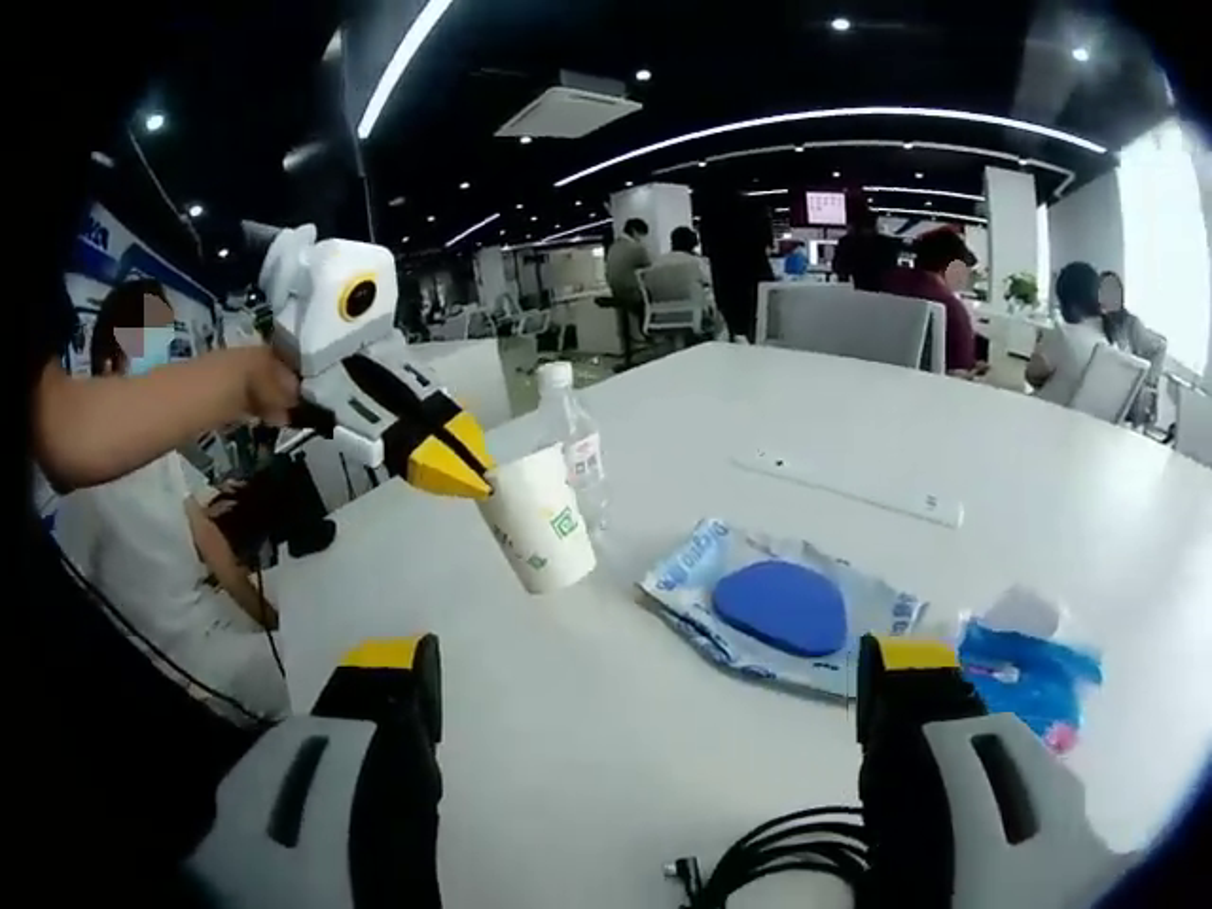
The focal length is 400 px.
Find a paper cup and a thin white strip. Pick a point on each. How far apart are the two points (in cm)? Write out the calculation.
Paper cup: at (533, 516), depth ≈ 21.7 cm
Thin white strip: at (932, 213), depth ≈ 353.9 cm
Gap in the image plane ≈ 533.4 cm
Depth gap = 353.9 - 21.7 = 332.2 cm
Total distance = √(gap in the image plane² + depth gap²) = √(533.4² + 332.2²) = 628.4 cm
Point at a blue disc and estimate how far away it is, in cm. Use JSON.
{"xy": [784, 605], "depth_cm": 27.9}
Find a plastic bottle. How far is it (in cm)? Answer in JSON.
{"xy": [570, 425], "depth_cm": 35.3}
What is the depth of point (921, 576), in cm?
28.5
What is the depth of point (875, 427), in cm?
55.1
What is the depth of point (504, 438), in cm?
69.8
